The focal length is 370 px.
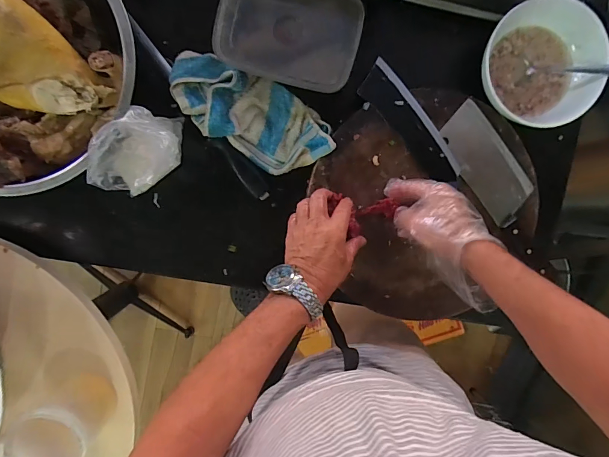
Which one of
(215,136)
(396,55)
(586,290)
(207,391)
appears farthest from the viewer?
(586,290)

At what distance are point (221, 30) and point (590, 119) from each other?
1.973ft

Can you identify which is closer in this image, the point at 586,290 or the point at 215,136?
the point at 215,136

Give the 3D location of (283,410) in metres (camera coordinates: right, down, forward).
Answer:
(-0.019, 0.169, 0.341)

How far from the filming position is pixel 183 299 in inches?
48.12

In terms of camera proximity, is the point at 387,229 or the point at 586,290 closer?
the point at 387,229

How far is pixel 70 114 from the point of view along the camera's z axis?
47.0 centimetres

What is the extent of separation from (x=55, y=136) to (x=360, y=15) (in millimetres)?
424

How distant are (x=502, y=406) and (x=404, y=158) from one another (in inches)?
44.50

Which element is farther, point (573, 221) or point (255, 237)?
point (573, 221)

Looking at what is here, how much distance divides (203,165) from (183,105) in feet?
0.31

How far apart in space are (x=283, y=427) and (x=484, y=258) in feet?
0.86

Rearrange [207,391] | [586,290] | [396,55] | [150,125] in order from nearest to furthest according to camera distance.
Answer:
[207,391] → [150,125] → [396,55] → [586,290]

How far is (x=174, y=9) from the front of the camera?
553 mm

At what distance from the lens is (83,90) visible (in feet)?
1.50

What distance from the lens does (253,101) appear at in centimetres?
52.7

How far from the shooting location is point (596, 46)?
0.50 meters

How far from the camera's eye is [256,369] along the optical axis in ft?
1.19

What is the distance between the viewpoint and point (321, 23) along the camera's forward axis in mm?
488

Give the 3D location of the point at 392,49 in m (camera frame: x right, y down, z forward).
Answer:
(0.155, -0.319, 0.652)

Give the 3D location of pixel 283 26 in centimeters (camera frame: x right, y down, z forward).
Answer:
(-2.8, -26.8, 48.7)

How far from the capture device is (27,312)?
51.1cm

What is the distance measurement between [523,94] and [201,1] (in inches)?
19.29
